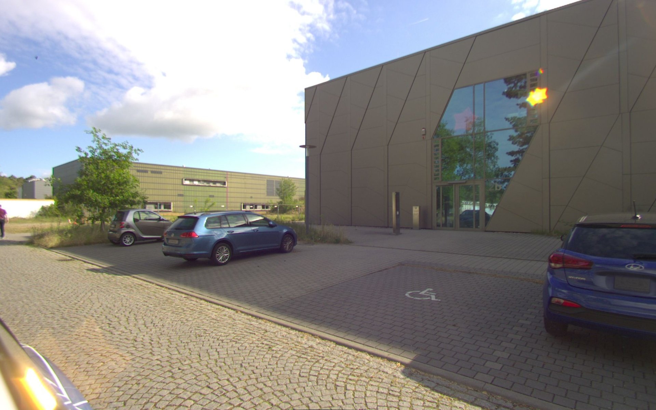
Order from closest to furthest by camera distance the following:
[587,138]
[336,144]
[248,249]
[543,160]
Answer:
[248,249]
[587,138]
[543,160]
[336,144]

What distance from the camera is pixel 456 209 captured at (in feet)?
59.0

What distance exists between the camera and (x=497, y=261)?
29.9 feet

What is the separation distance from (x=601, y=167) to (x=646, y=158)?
1.38 meters

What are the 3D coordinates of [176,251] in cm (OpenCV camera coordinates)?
(-390, 124, 906)

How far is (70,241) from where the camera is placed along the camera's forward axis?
15.1 meters

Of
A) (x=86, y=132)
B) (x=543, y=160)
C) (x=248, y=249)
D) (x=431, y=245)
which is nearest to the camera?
(x=248, y=249)

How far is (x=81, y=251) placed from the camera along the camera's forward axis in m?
13.4

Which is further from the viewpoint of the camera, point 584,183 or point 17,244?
point 17,244

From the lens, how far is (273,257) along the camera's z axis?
10.7m

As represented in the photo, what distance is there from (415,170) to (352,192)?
461cm

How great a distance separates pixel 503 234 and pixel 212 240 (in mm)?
13135

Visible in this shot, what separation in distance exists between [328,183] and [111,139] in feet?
42.5

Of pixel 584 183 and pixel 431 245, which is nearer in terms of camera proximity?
pixel 431 245

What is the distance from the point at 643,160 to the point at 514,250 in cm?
746

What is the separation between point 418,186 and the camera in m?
19.3

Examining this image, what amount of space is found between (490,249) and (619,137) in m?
8.07

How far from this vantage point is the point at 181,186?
242ft

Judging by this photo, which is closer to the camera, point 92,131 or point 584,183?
point 584,183

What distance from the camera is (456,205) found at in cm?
1801

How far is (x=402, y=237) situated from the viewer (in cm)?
1538

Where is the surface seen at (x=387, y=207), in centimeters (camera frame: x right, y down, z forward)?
(392, 19, 2061)

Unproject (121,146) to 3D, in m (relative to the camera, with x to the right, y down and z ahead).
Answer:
(-10.69, -2.94, 18.08)
